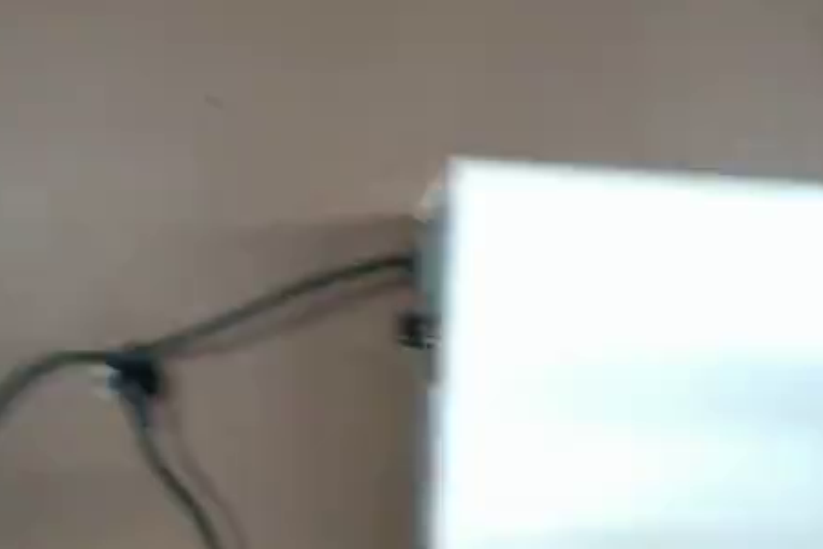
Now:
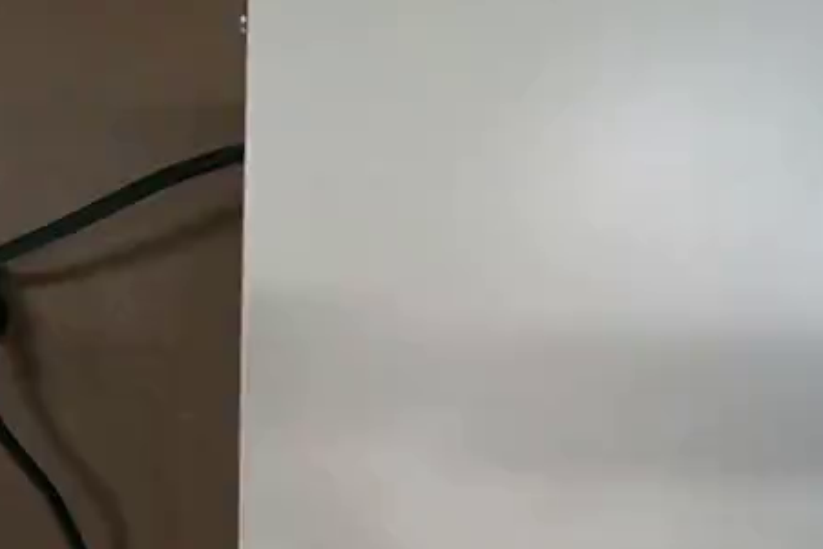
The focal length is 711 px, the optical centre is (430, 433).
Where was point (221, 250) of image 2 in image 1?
[326, 333]
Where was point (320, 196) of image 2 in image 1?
[494, 359]
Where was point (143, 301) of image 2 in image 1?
[266, 371]
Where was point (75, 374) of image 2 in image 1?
[213, 425]
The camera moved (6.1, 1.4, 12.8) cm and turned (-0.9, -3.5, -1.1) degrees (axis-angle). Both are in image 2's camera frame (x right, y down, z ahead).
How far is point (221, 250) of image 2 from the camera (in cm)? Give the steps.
Same point in image 1: (326, 333)
Lens distortion: small
Without the rotation = (326, 333) rotated by (0.9, 3.5, 1.1) degrees = (372, 321)
Shift in x = 372 − 221 = 151 px
Pixels from centre = 372 − 430 = -58 px
Depth = (focal length × move right − pixels from centre × move ahead) ÷ shift = (711 × 6.1 − (-58) × 12.8) ÷ 151 = (4337.1 − (-742.4)) ÷ 151 = 5079.5 ÷ 151 = 33.6 cm
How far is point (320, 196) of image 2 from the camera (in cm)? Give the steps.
Same point in image 1: (494, 359)
Lens distortion: small
Without the rotation = (494, 359) rotated by (0.9, 3.5, 1.1) degrees = (540, 349)
Shift in x = 540 − 320 = 220 px
Pixels from centre = 540 − 430 = 110 px
Depth = (focal length × move right − pixels from centre × move ahead) ÷ shift = (711 × 6.1 − 110 × 12.8) ÷ 220 = (4337.1 − 1408) ÷ 220 = 2929.1 ÷ 220 = 13.3 cm
